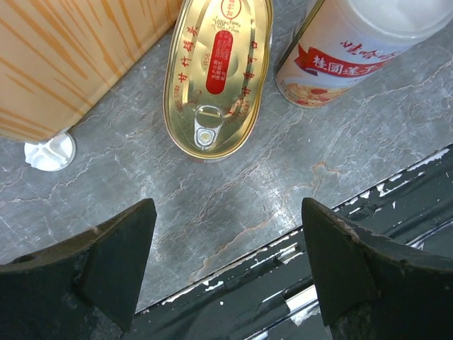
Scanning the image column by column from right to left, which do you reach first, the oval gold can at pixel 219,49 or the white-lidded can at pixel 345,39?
the white-lidded can
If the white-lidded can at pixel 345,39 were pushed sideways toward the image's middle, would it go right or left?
left
